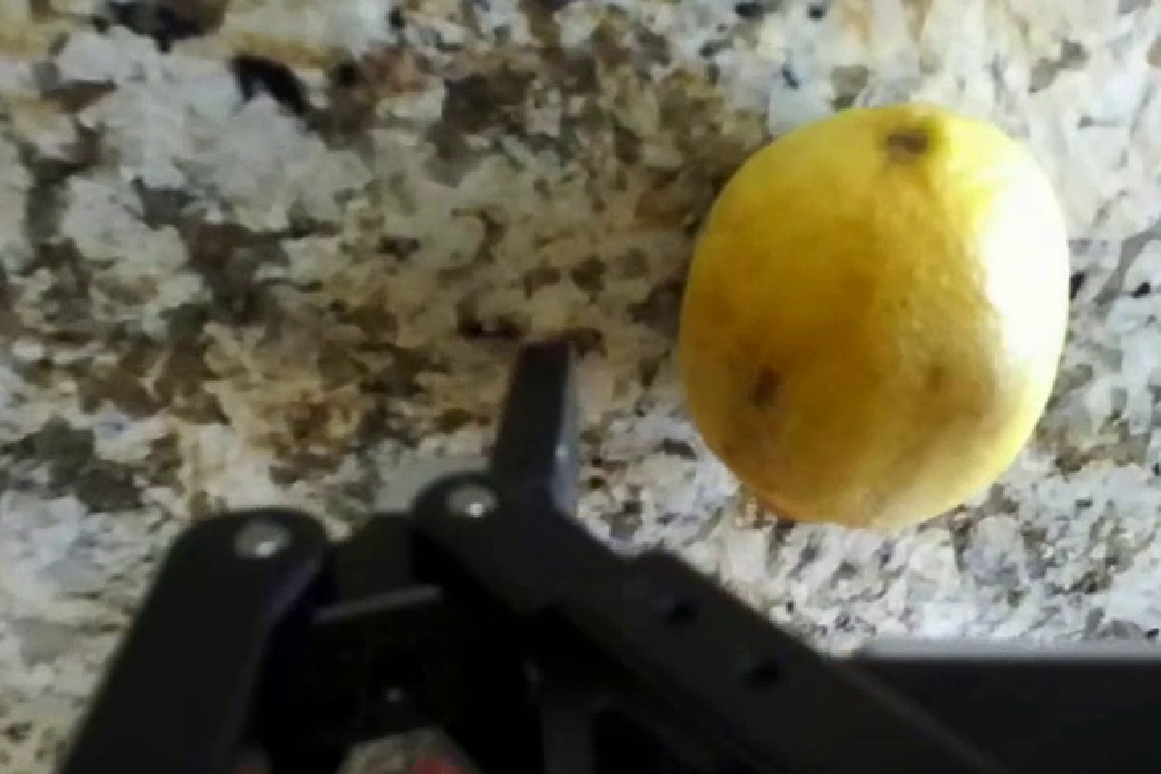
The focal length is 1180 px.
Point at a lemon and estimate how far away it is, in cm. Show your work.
Pixel: (877, 314)
Edge pixels: (856, 529), (892, 105)
Span in the image = √((892 - 856)² + (529 - 105)²) = 426 px
Real span ≈ 6.3 cm
Distance from the camera = focal length × real span / span in the image = 1180 × 6.3 / 426 = 17.5 cm
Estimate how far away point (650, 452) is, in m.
0.23
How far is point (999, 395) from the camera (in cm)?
16.7
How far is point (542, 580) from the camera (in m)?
0.10
